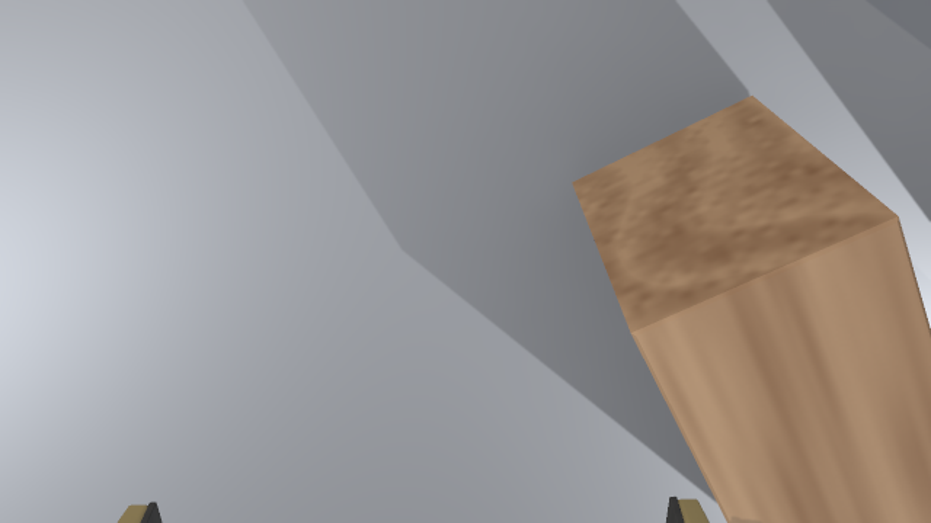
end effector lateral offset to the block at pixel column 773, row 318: 5cm to the right
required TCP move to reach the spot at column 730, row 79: 6cm to the right / 5cm up / 7cm forward
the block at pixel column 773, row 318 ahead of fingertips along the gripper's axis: 1cm
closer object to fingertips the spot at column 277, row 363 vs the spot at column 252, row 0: the spot at column 277, row 363
